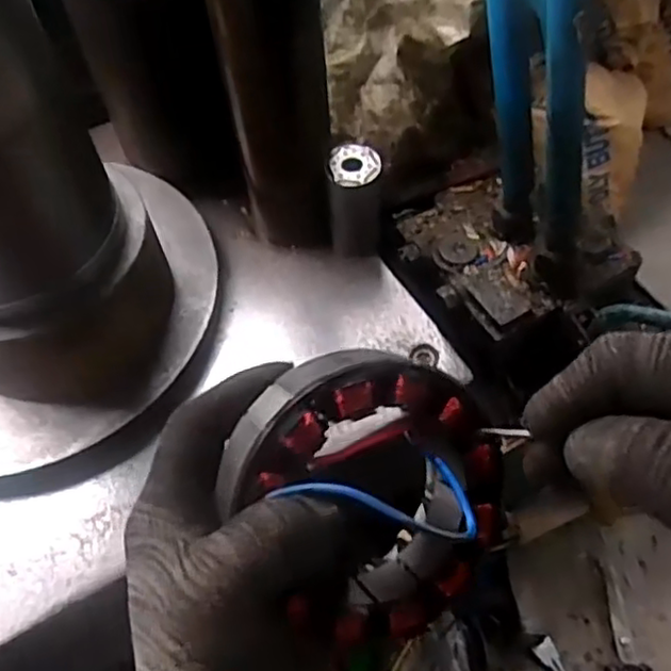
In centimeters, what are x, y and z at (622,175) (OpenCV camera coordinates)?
(40.8, -22.8, 99.9)

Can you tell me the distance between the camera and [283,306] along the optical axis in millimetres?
501

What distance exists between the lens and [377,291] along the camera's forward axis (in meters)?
0.502

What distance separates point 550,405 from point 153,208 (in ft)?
1.218

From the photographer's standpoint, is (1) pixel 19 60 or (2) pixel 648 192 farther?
(2) pixel 648 192

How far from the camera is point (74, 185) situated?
0.378 metres

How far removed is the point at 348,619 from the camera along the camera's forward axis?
0.278 m

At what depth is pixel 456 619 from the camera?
728 mm

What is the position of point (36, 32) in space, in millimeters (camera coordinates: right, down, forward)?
(-138, -140, 324)

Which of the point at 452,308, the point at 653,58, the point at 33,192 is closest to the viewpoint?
the point at 33,192

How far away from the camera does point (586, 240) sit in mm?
626

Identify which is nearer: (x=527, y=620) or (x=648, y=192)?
(x=527, y=620)

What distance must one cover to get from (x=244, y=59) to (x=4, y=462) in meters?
0.278

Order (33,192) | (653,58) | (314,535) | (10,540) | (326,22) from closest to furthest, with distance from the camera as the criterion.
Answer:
1. (314,535)
2. (33,192)
3. (10,540)
4. (326,22)
5. (653,58)

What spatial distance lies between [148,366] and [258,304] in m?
0.099

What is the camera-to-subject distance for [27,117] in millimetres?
329

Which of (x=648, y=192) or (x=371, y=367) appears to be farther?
(x=648, y=192)

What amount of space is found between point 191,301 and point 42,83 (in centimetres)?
17.7

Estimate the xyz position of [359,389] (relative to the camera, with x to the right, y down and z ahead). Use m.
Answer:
(0.009, 0.020, 0.265)

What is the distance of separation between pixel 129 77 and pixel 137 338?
0.618 ft

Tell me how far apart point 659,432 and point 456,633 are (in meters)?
0.583

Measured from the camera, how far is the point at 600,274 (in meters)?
0.611

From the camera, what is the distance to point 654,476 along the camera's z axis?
0.211 meters
